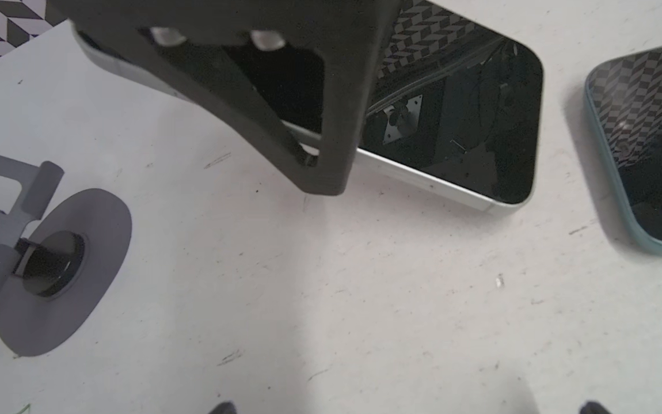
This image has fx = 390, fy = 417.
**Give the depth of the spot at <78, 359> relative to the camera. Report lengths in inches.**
Around 8.0 in.

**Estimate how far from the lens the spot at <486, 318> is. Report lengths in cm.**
Estimated at 12.3 cm.

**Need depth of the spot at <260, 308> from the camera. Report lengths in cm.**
The depth is 16.7 cm.

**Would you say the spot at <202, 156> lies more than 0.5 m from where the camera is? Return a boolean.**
False

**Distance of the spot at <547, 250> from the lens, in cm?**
That's 12.2 cm.

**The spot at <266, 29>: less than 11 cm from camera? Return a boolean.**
True

